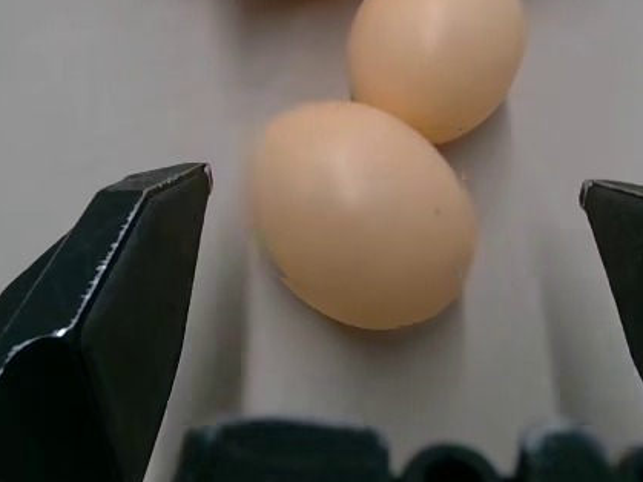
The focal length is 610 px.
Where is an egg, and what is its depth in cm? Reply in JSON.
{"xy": [366, 220], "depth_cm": 9.9}
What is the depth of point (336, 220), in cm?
10.0
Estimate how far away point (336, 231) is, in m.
0.100
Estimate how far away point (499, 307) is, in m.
0.124
